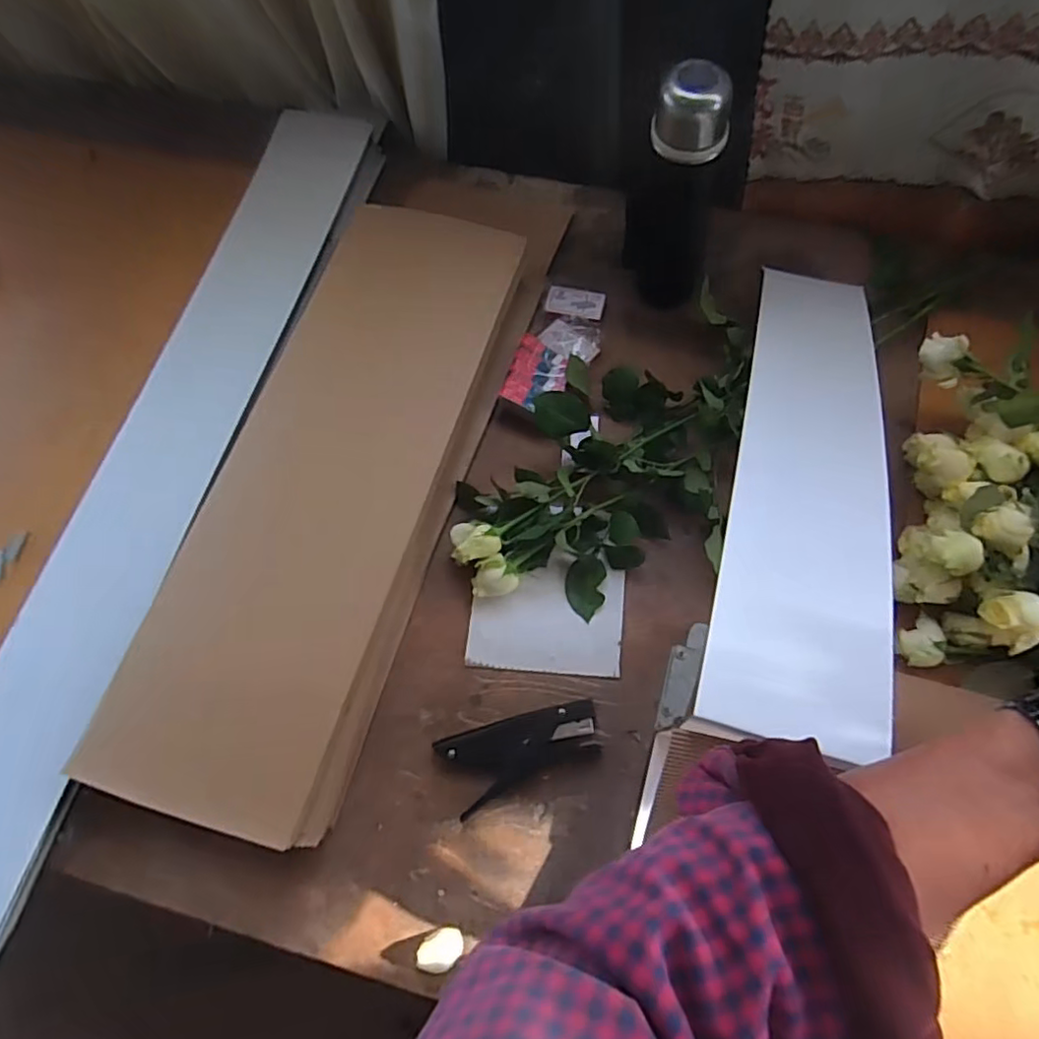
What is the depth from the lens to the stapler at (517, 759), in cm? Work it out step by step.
Edges: (440, 762), (594, 703)
True size parallel to the image plane ≈ 15.6 cm
Size in pixels = √((594 - 440)² + (762 - 703)²) = 165 px
Focal length ≈ 620 px
Depth = focal length · true size / size in pixels = 620 · 15.6 / 165 = 58.6 cm
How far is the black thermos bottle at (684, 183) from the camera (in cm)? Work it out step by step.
Edges: (703, 59), (650, 306)
True size parallel to the image plane ≈ 26.6 cm
Size in pixels = √((703 - 650)² + (306 - 59)²) = 253 px
Depth = focal length · true size / size in pixels = 620 · 26.6 / 253 = 65.2 cm
